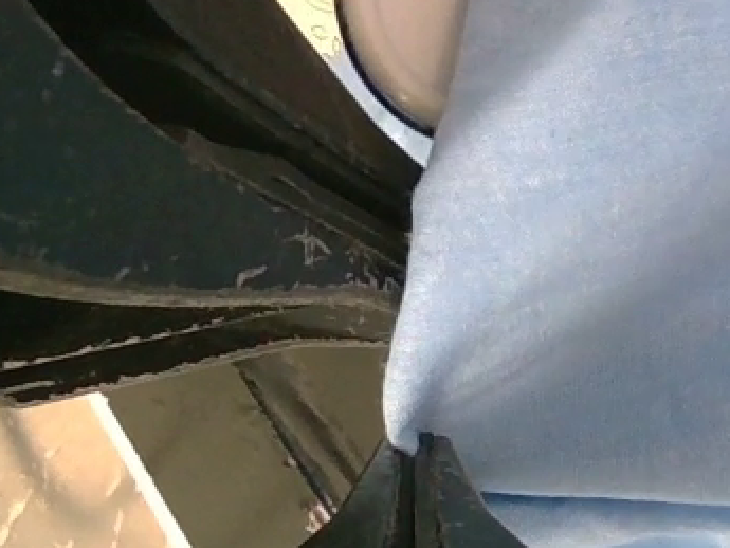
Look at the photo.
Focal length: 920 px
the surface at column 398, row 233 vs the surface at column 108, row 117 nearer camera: surface at column 108, row 117
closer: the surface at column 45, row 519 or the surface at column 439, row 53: surface at column 439, row 53
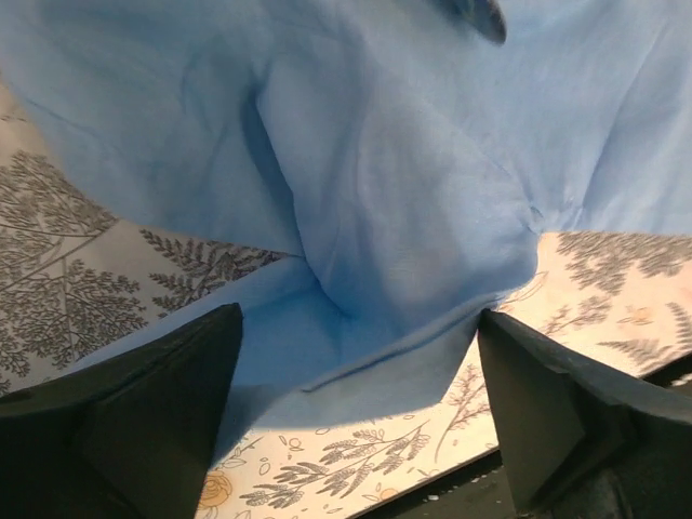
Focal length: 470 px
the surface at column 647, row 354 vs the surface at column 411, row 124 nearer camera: surface at column 411, row 124
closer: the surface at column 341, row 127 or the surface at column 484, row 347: surface at column 484, row 347
